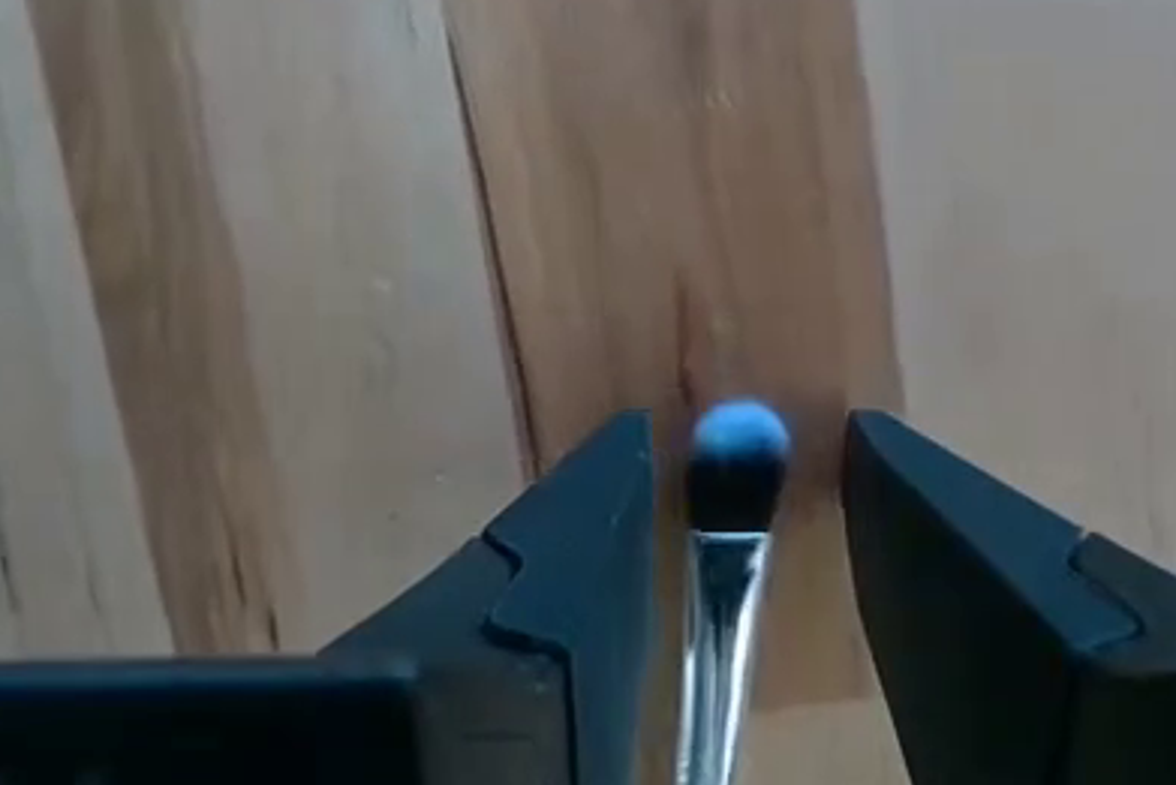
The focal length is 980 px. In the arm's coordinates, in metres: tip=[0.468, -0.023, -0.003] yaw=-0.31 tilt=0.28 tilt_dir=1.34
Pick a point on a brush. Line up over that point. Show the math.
Brush: pixel (744, 443)
Where the gripper would land: (766, 442)
Gap right in the picture ≈ -0.003 m
Gap up in the picture ≈ -0.001 m
Picture right, in the arm's axes = (cos(yaw), sin(yaw)) = (cos(-0.31), sin(-0.31)) = (0.952, -0.305)
Picture up, in the arm's axes = (-sin(yaw), cos(yaw)) = (0.305, 0.952)
Move = gap right · picture right + gap up · picture up = -0.003 · (0.952, -0.305) + (-0.001) · (0.305, 0.952) = (-0.003, 0.000) m
New position = tip + move = (0.468, -0.023) + (-0.003, 0.000) = (0.465, -0.023) m
Length of the move = √((-0.003)² + 0.000²) = 0.003 m
Lined up before moving (within 0.02 m)? 0.003 < 0.02, so yes
